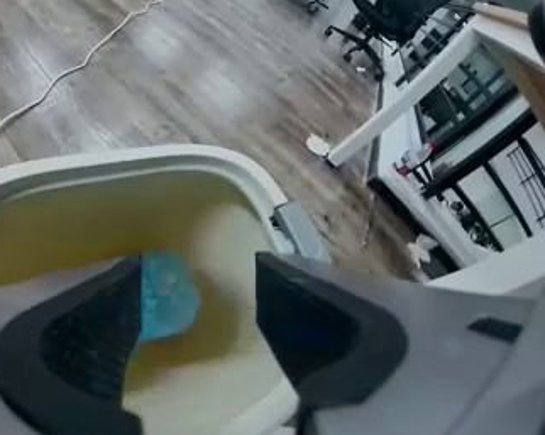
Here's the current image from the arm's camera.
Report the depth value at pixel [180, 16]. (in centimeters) 90.4 centimeters.
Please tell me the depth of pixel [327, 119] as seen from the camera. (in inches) 47.9 inches.
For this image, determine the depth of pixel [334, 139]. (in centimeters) 116.7 centimeters.
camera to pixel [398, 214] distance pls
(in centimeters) 120.6 centimeters.
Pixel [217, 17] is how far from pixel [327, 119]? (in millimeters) 820 millimeters.
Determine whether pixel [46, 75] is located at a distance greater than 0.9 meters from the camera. No.
